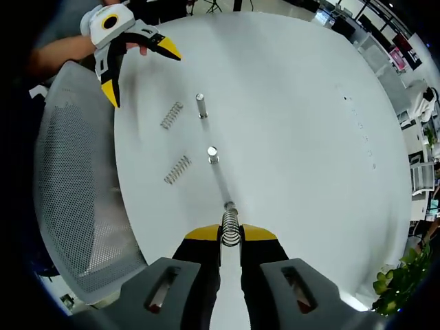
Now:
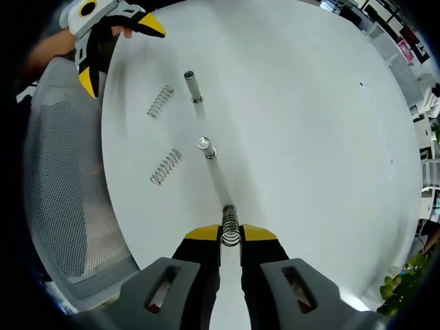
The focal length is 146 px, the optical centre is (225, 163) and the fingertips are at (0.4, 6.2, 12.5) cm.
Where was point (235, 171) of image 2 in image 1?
[235, 177]
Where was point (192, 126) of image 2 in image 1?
[199, 137]
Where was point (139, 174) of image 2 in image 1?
[152, 177]
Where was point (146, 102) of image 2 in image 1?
[158, 113]
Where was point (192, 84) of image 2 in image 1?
[200, 103]
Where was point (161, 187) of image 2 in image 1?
[172, 188]
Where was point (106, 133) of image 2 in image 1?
[119, 138]
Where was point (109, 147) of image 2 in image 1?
[123, 152]
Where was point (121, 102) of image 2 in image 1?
[133, 111]
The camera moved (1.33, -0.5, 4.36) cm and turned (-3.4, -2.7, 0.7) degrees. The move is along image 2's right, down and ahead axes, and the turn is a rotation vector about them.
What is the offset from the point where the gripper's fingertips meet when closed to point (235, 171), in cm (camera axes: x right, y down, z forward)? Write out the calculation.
In image 1: (235, 177)
Lens distortion: small
With the camera's turn undone = (235, 177) rotated by (3.4, 2.7, -0.7) degrees = (242, 168)
Parallax in x = 242 - 235 = 7 px, too small to triangulate
Estimated depth ~ 18.4 cm
Right of the camera = (x - centre x) * depth / focal length = (235 - 225) * 18.4 / 146 = 1.3 cm
Down from the camera = (y - centre y) * depth / focal length = (171 - 163) * 18.4 / 146 = 1.0 cm
Offset = (right, down, depth) - fingertips = (1.3, 1.0, 18.4) - (0.4, 6.2, 12.5) = (0.9, -5.2, 5.9) cm
Is that point where the fingertips would close? no
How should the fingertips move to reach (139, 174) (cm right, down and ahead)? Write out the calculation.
In image 1: (152, 177)
Lens distortion: too large to triangulate
Estimated depth ~ 18.3 cm
Right of the camera ~ -12.3 cm
Down from the camera ~ 1.7 cm
Offset = (right, down, depth) - fingertips = (-12.3, 1.7, 18.3) - (0.4, 6.2, 12.5) = (-12.7, -4.5, 5.8) cm
Is that point where the fingertips would close? no
